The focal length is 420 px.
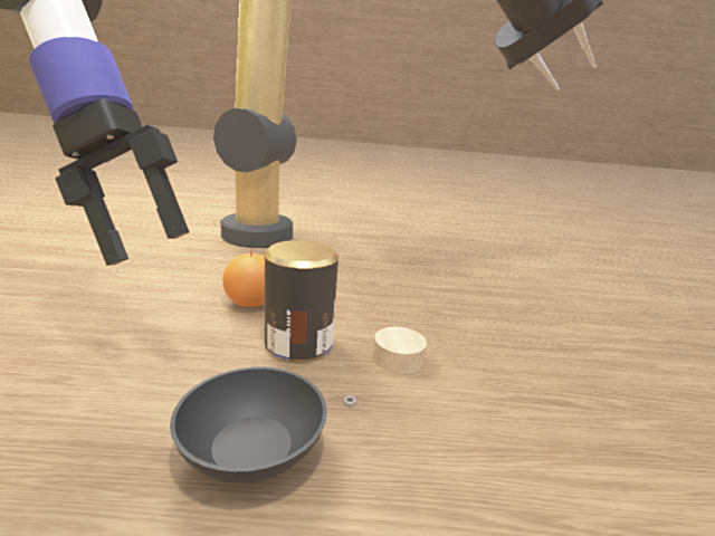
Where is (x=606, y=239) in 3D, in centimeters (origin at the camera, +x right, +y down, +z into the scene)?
(60.1, -6.9, 101.4)

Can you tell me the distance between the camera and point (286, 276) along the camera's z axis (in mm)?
393

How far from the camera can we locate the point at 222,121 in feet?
2.26

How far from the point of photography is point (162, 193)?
339mm

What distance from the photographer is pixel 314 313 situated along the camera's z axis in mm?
411

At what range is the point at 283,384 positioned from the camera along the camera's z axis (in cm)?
35.5

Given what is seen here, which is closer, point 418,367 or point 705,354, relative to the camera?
point 418,367

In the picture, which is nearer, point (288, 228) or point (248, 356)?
point (248, 356)

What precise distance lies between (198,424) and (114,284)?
0.34m

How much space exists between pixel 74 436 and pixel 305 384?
0.578 feet

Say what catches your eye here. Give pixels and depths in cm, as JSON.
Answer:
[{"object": "cylinder", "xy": [399, 350], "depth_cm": 42.3}, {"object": "bowl", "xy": [248, 423], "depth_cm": 33.8}, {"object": "can", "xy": [299, 299], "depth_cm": 40.1}]

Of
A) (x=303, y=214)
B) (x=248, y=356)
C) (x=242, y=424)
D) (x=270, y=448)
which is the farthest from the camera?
(x=303, y=214)

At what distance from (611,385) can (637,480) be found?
0.13m

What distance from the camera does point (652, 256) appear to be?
2.983 ft

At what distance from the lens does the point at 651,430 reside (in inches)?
14.80

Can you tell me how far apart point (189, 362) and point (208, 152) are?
173.0cm

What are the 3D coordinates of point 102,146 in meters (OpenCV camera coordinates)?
(-0.208, -0.099, 0.342)

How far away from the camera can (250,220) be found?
755 mm
